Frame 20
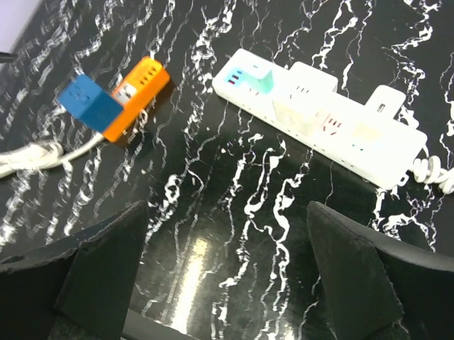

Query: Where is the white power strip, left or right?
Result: right
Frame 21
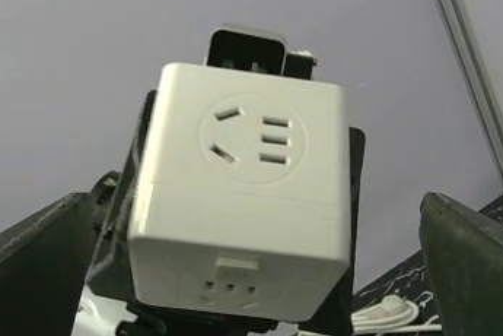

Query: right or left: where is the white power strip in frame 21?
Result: right
